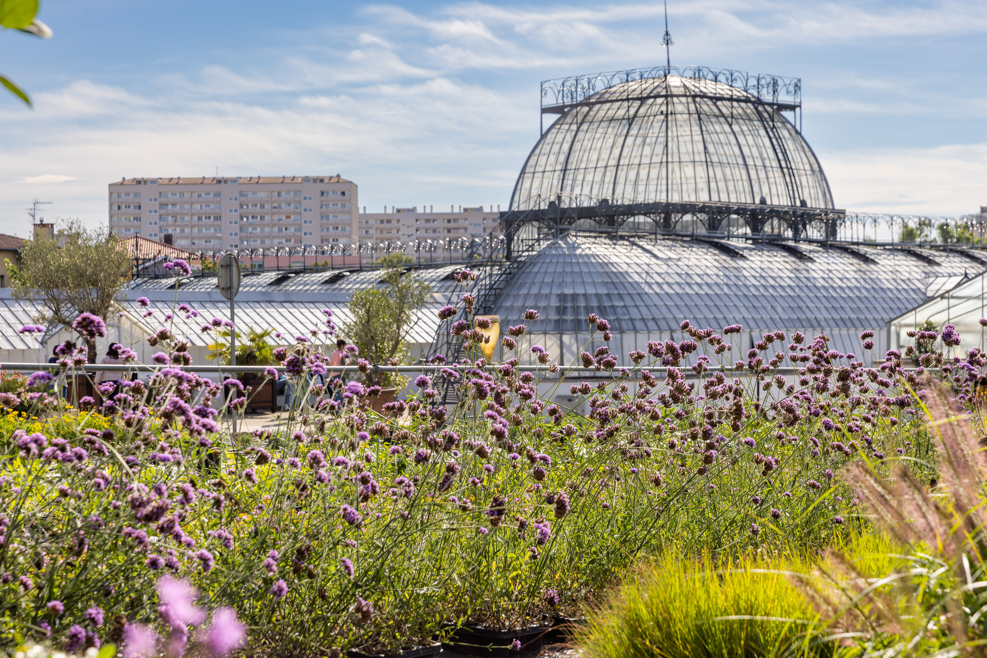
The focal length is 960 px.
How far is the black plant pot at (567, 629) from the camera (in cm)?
527.7
